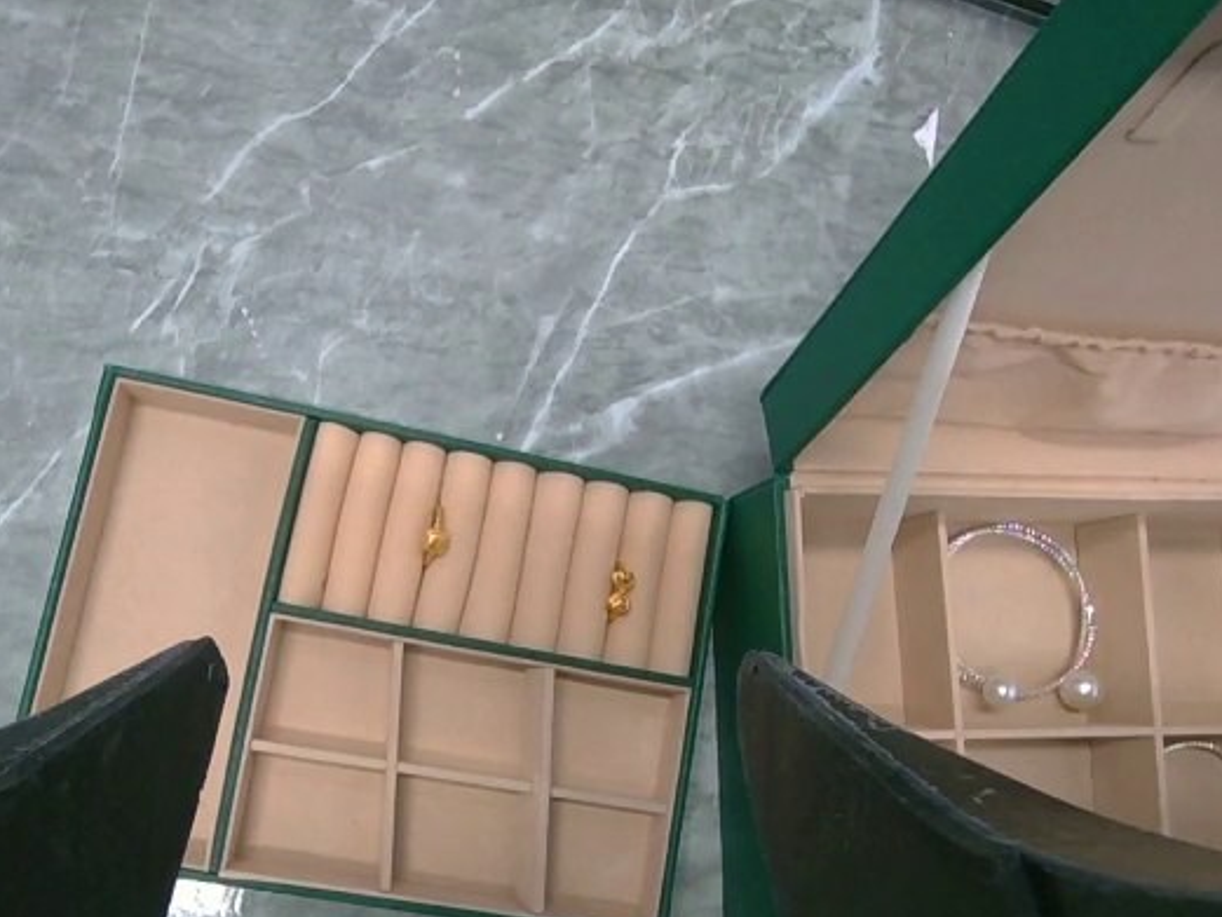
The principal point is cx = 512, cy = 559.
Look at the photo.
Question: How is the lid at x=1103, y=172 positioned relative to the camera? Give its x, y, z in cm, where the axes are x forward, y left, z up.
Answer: (20.0, -13.0, 8.6)

